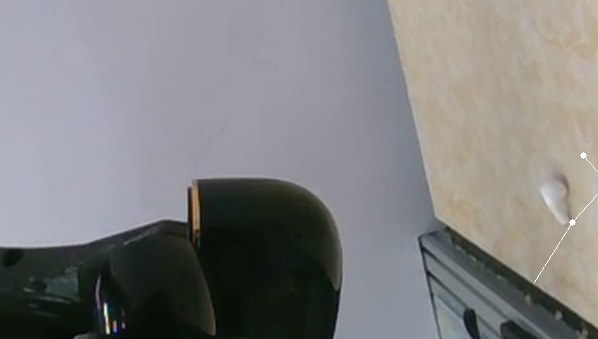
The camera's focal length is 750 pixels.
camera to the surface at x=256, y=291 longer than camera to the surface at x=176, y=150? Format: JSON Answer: {"estimate": false}
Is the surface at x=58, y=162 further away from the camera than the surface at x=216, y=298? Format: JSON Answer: {"estimate": true}
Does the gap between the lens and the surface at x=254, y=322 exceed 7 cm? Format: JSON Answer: {"estimate": true}
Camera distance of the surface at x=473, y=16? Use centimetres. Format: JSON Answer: {"estimate_cm": 57.3}
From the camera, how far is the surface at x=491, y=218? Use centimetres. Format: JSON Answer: {"estimate_cm": 65.3}
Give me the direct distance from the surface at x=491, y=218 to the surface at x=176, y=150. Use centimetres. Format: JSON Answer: {"estimate_cm": 32.8}
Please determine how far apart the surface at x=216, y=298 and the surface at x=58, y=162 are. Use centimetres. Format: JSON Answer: {"estimate_cm": 67.8}
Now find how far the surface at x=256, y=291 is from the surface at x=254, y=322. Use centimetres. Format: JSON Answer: {"estimate_cm": 0.6}
